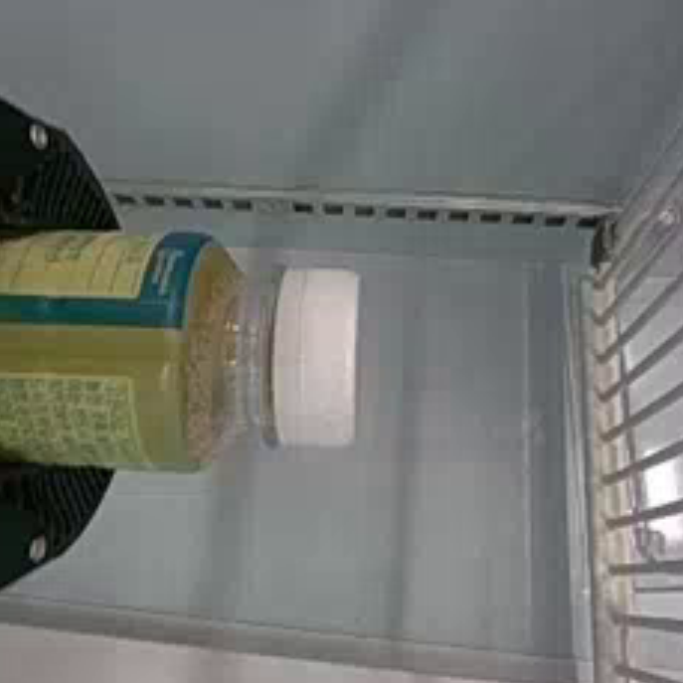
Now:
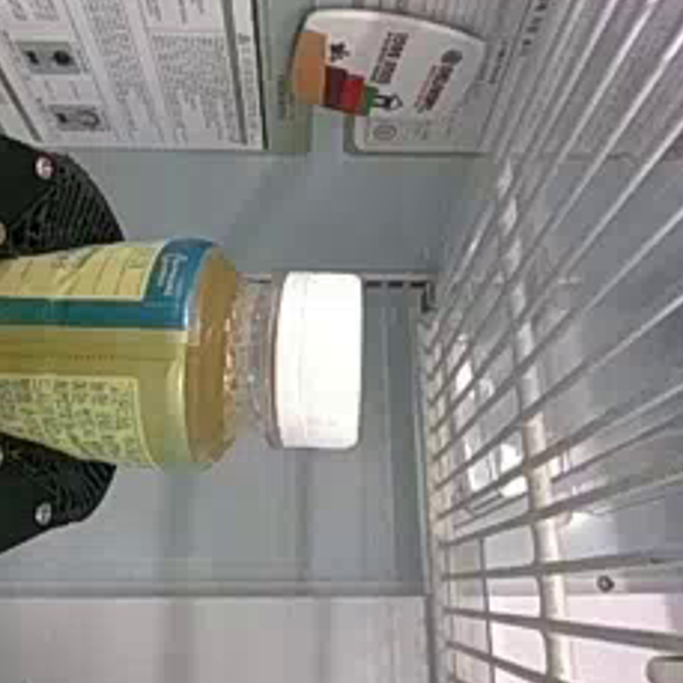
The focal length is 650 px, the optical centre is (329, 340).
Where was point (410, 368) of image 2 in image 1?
[566, 345]
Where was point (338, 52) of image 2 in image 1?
out of view
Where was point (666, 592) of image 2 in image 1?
out of view
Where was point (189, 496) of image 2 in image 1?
[241, 502]
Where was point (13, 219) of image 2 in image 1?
moved
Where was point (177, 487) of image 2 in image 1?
[226, 488]
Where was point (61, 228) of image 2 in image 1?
moved
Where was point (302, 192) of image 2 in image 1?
[439, 43]
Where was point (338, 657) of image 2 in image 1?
out of view
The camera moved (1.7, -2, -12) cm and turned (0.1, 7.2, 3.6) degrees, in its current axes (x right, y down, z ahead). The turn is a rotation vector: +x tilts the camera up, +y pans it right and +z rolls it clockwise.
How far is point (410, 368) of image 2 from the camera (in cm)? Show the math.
In image 1: (566, 345)
Lens distortion: small
With the camera's turn undone = (566, 345) rotated by (-0.1, -7.2, -3.6) degrees = (477, 334)
Disparity in x = 477 - 410 = 67 px
Pixels from centre = 477 - 329 = 148 px
Depth = (focal length * move right - pixels from centre * move ahead) / disparity = (650 * 1.7 - 148 * (-12)) / 67 = (1105 - (-1776)) / 67 = 2881 / 67 = 43.0 cm
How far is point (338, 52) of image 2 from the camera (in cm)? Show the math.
In image 1: out of view, so can't triangulate
Depth by eye ~ 23.8 cm
